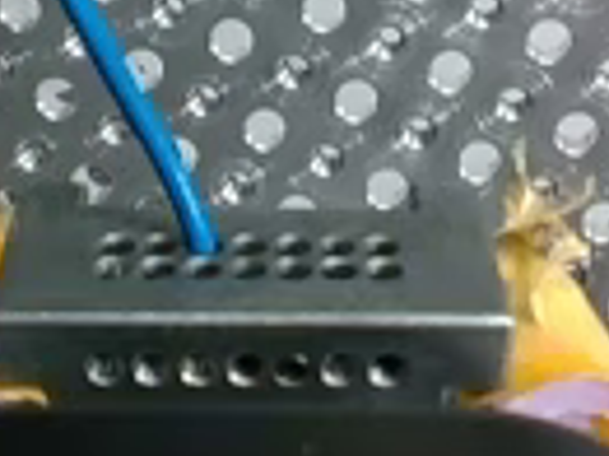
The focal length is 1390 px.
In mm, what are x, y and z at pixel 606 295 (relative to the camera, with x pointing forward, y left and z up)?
(295, -63, -14)

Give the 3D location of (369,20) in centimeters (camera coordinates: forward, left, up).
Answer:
(27.8, -1.3, 4.1)

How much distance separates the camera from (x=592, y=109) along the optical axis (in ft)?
0.920

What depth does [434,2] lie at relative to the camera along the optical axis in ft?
0.903

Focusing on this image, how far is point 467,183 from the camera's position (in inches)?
11.40

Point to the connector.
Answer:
[239,286]

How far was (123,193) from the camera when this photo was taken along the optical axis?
297 mm

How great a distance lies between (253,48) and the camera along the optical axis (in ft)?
0.926

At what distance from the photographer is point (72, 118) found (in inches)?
11.48

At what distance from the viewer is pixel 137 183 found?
29.6cm

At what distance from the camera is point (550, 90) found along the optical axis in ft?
0.917
